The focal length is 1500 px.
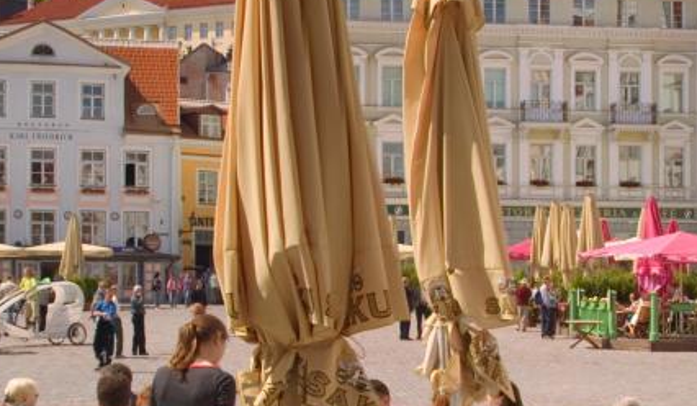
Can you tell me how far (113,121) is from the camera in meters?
68.9

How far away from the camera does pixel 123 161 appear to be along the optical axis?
226ft

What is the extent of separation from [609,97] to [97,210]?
2411 centimetres

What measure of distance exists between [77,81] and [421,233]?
195 feet

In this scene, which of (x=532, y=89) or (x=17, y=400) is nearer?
(x=17, y=400)

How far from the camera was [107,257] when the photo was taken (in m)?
64.4

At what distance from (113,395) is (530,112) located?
60066mm

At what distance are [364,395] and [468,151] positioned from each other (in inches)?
155

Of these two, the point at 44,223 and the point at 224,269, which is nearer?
the point at 224,269

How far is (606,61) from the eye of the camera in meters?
69.7

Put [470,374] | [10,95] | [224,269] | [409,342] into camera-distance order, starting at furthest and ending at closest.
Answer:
[10,95], [409,342], [470,374], [224,269]

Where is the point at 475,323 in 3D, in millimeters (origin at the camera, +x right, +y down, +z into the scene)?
(918, 870, 10812)

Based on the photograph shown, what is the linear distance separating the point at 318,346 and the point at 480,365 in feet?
14.2

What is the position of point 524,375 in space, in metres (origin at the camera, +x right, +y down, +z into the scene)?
(3.32, 3.26, 28.15)

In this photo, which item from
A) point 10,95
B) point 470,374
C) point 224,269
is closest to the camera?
point 224,269

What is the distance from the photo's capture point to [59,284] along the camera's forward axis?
38.5 metres

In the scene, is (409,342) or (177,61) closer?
(409,342)

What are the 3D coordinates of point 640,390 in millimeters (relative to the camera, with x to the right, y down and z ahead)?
(4853, 3111, 24743)

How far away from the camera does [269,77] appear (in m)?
6.72

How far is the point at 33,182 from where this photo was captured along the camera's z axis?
6818 cm

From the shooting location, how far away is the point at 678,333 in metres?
34.8

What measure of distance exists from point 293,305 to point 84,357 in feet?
87.7

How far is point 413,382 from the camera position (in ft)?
86.7
